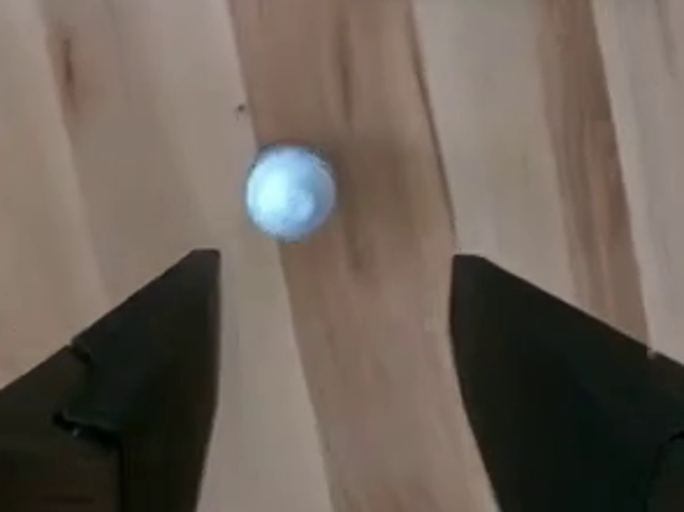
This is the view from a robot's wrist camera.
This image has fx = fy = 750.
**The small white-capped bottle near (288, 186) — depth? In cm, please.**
14.3 centimeters

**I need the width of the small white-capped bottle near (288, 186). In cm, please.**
1.7 centimeters

